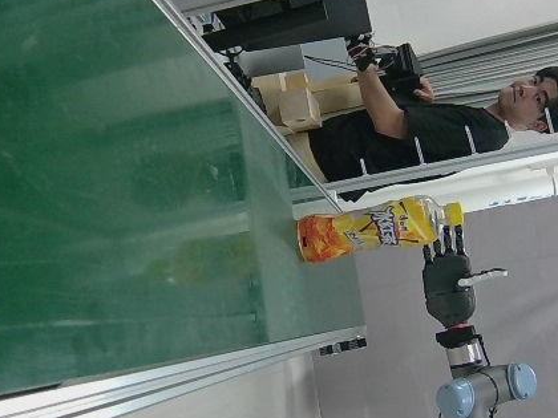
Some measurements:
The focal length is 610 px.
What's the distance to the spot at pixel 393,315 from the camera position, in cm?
168.2 centimeters.

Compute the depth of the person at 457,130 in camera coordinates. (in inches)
72.1 inches.

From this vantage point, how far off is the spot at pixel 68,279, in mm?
261 millimeters.

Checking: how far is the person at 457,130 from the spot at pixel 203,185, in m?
1.506 meters.

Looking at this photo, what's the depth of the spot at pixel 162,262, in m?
0.364 meters.

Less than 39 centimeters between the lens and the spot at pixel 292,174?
No.

